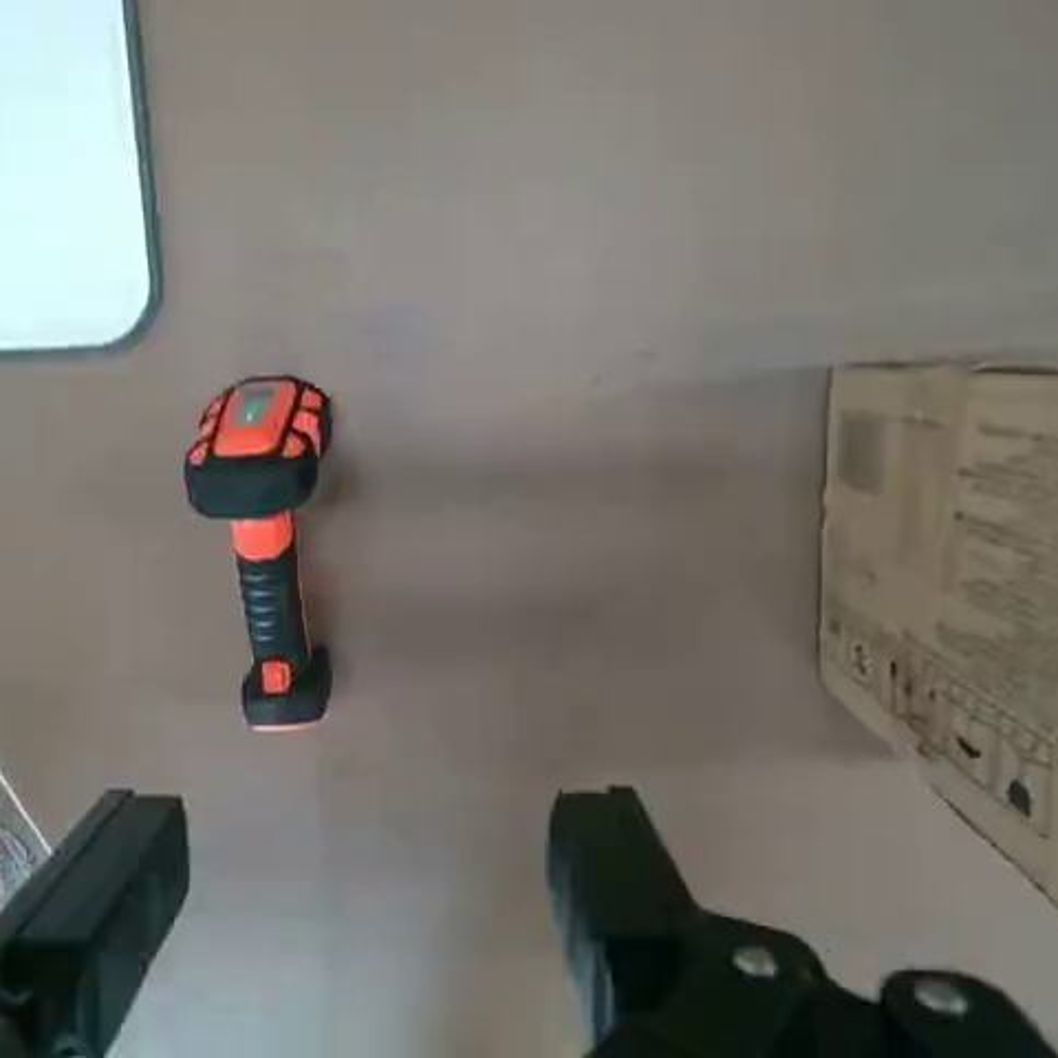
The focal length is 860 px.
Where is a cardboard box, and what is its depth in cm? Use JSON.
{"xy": [984, 596], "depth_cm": 35.6}
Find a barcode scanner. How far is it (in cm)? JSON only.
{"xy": [258, 543], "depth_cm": 44.9}
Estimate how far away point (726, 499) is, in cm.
52.0
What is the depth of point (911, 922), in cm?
58.1
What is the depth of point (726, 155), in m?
0.478
